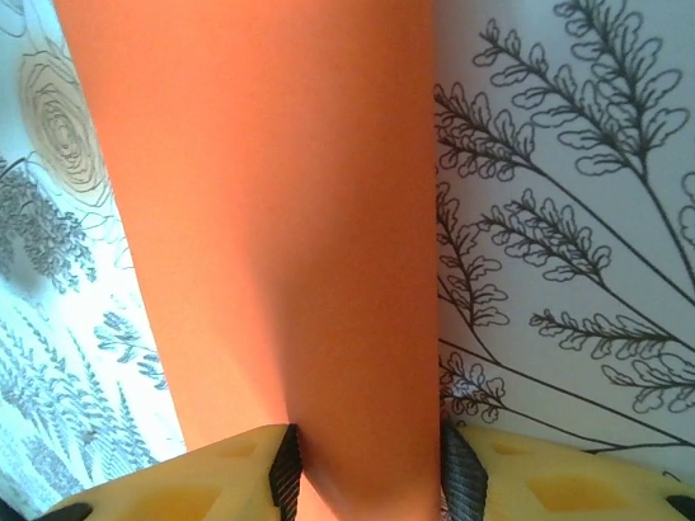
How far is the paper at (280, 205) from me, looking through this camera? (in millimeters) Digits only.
86
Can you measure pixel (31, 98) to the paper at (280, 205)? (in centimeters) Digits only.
8.8
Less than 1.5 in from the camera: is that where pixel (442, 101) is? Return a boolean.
False
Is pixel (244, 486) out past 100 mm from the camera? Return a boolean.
False
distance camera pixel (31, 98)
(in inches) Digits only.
5.1
